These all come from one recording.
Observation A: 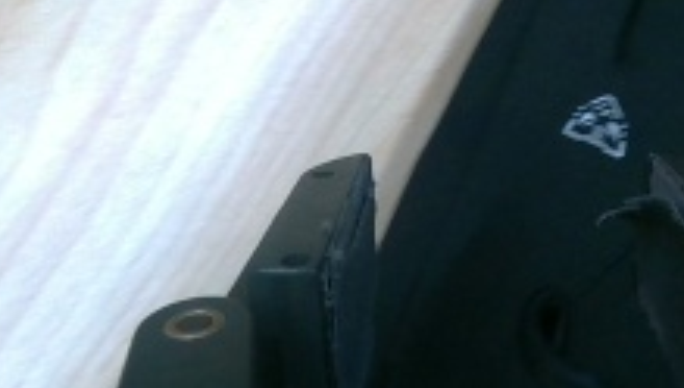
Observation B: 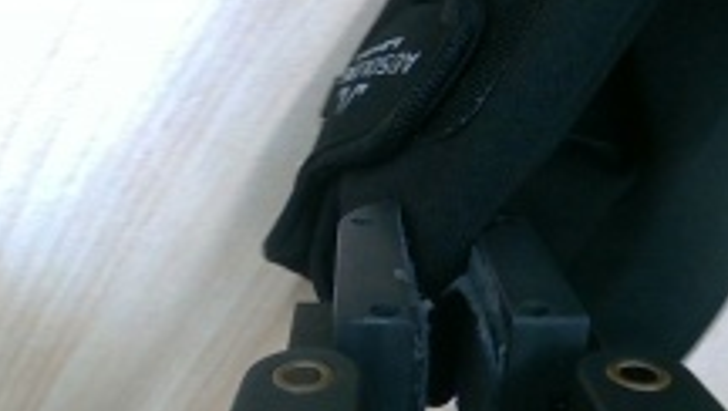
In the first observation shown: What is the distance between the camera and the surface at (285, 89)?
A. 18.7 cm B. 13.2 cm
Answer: A
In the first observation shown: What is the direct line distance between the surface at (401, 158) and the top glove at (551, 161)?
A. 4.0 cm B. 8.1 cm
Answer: A
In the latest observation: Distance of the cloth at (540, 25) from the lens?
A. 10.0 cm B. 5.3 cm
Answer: A
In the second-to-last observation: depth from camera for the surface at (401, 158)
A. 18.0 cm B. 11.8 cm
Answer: A
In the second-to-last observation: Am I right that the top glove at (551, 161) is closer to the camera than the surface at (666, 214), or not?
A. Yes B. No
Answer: B
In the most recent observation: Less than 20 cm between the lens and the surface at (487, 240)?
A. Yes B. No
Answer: A
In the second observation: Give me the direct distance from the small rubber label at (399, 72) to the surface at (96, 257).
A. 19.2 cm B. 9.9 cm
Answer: B
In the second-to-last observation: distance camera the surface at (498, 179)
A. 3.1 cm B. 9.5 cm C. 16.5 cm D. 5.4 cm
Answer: C
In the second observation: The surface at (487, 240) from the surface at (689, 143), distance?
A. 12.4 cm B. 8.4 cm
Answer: B
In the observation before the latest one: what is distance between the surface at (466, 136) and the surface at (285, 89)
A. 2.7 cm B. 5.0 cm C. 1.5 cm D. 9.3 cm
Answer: B
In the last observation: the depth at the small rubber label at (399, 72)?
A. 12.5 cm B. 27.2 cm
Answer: A
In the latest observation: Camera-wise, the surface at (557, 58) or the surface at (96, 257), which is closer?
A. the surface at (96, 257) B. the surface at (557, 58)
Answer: B
